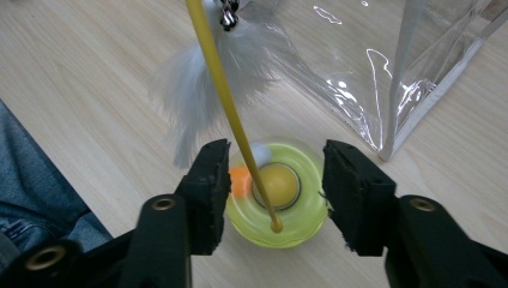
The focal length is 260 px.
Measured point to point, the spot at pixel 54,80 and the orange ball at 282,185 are two hundred eighty-three millimetres apart.
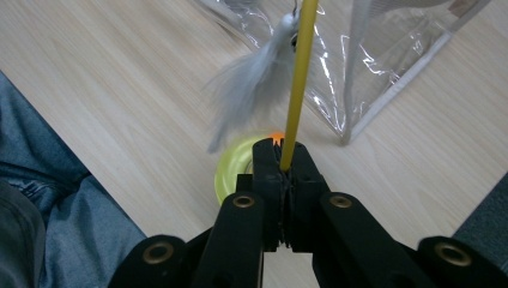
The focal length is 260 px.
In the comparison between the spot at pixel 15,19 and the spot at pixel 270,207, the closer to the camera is the spot at pixel 270,207.
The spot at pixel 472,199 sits two hundred ninety-three millimetres from the camera.
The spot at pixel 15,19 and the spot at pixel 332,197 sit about four hundred thirty-seven millimetres from each other.
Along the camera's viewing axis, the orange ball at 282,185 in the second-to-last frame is one hundred ninety-eight millimetres out.
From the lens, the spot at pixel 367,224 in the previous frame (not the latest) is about seventy-four millimetres away.
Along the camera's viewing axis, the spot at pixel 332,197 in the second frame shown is seventy-five millimetres out.
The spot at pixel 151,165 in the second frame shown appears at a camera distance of two hundred ninety-four millimetres.
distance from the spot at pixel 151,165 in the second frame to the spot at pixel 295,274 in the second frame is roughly one hundred ninety-eight millimetres
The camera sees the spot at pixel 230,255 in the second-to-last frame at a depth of two hundred thirty-two millimetres.
